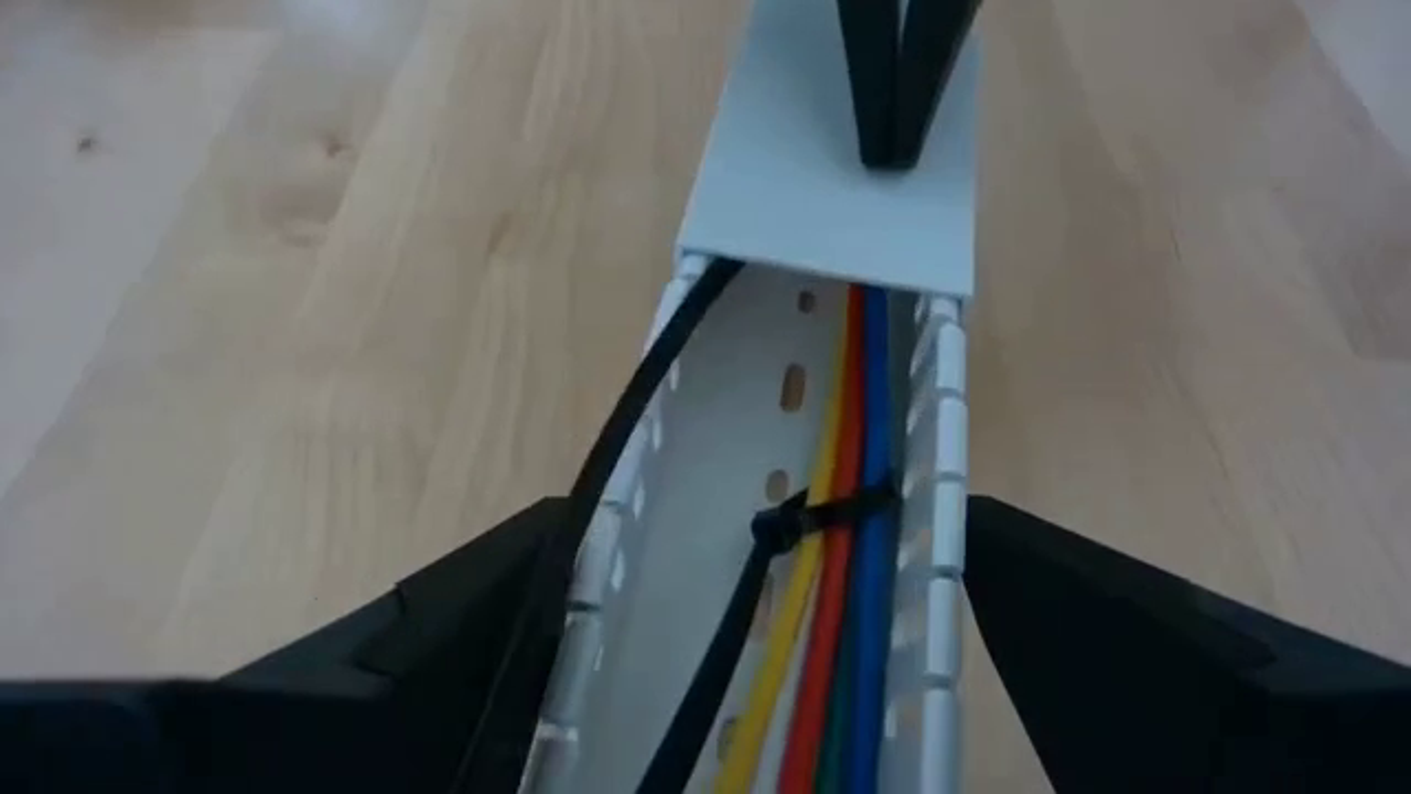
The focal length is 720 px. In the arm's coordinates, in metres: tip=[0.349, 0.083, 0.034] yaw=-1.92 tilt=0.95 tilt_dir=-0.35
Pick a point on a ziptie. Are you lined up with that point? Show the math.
Ziptie: pixel (823, 521)
Where the gripper would land if lowered vertically: (765, 593)
Gap right in the picture: about 0.011 m
Gap up in the picture: about 0.010 m
Picture right, in the arm's axes = (cos(yaw), sin(yaw)) = (cos(-1.92), sin(-1.92)) = (-0.342, -0.940)
Picture up, in the arm's axes = (-sin(yaw), cos(yaw)) = (0.940, -0.342)
Move = gap right * picture right + gap up * picture up = 0.011 * (-0.342, -0.940) + 0.010 * (0.940, -0.342) = (0.006, -0.014) m
Target = tip + move = (0.349, 0.083) + (0.006, -0.014) = (0.355, 0.069) m
Distance to move = sqrt(0.006^2 + (-0.014)^2) = 0.015 m
Lined up (within 0.02 m)? 0.015 < 0.02, so yes
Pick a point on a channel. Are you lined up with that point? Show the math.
Channel: pixel (761, 422)
Where the gripper would land if lowered vertically: (765, 593)
Gap right in the picture: about 0.001 m
Gap up in the picture: about 0.038 m
Picture right, in the arm's axes = (cos(yaw), sin(yaw)) = (cos(-1.92), sin(-1.92)) = (-0.342, -0.940)
Picture up, in the arm's axes = (-sin(yaw), cos(yaw)) = (0.940, -0.342)
Move = gap right * picture right + gap up * picture up = 0.001 * (-0.342, -0.940) + 0.038 * (0.940, -0.342) = (0.035, -0.014) m
Target = tip + move = (0.349, 0.083) + (0.035, -0.014) = (0.384, 0.069) m
Distance to move = sqrt(0.035^2 + (-0.014)^2) = 0.038 m
Lined up (within 0.02 m)? 0.038 >= 0.02, so no
